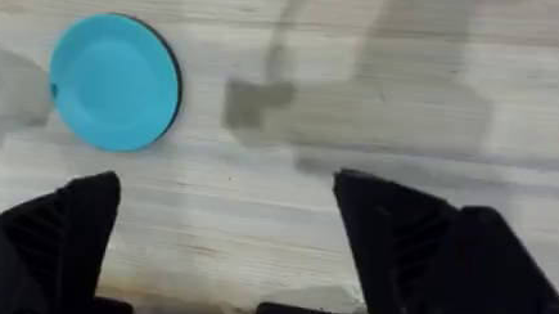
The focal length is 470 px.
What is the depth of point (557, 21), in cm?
31.8
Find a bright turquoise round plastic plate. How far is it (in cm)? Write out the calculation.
Location: (113, 68)
Edges: (115, 14), (115, 149)
Size in the image = 149 - 14 = 135 px
Actual size ≈ 11.3 cm
Distance = focal length * actual size / size in the image = 470 * 11.3 / 135 = 39.3 cm
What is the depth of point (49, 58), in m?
0.407
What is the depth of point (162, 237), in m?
0.436
